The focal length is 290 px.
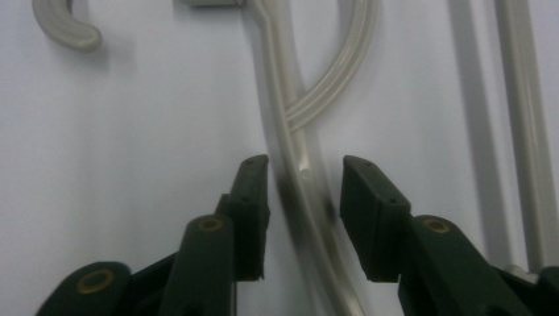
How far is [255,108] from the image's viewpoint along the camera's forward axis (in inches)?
4.53

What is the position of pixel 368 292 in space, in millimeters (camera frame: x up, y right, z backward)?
(-49, 32, -102)

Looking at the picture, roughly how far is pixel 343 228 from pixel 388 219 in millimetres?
38

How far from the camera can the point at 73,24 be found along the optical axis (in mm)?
104

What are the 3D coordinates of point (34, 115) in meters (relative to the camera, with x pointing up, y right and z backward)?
(0.017, -0.096, -0.112)

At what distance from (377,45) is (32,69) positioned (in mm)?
143

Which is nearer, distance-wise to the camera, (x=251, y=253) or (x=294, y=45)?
(x=251, y=253)

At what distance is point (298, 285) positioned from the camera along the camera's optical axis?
0.340 feet

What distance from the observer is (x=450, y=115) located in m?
0.12

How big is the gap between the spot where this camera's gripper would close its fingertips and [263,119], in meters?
0.03

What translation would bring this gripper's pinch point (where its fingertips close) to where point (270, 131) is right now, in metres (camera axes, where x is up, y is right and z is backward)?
(0.017, -0.012, -0.001)

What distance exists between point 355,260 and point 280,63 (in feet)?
0.27

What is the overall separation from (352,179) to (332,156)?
1.21 inches

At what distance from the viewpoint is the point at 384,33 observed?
4.85 inches

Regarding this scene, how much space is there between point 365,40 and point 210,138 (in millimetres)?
78

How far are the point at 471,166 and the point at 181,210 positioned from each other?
0.12 metres

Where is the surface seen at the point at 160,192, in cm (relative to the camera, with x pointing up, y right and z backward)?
(-1.3, -4.5, -10.8)

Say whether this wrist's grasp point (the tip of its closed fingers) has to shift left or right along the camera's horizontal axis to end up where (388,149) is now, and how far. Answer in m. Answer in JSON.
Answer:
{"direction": "right", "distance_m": 0.035}

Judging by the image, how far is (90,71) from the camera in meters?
0.12

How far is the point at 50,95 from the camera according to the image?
11.4 centimetres

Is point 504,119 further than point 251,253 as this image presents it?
Yes

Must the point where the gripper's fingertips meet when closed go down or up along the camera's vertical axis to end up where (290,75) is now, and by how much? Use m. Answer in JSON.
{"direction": "up", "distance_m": 0.040}

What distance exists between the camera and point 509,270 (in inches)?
4.17

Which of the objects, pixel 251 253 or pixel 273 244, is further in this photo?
pixel 273 244

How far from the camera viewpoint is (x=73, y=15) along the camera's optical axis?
0.382 ft
